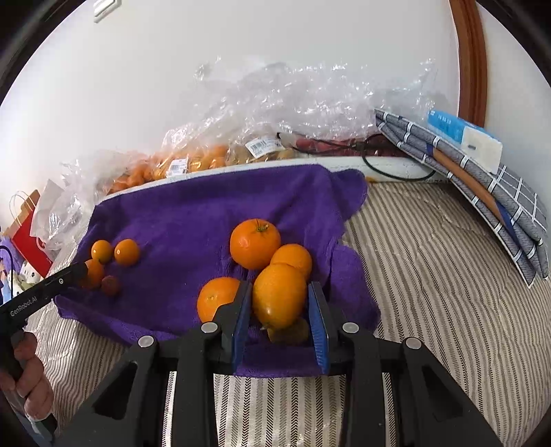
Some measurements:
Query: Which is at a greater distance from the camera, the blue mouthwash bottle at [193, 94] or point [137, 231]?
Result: no blue mouthwash bottle in view
Query: what's the real distance point [103, 261] to point [223, 392]
Result: 8.7 inches
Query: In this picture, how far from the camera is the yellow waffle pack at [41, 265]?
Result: not in frame
Query: Tell me how far it is between the oval orange fruit at [279, 295] and point [285, 236].
Result: 3.8 inches
Query: For this image, determine the depth of the small brownish fruit at [289, 331].
Result: 4.6 inches
Query: Depth to point [122, 230], please.
Result: 10.4 inches
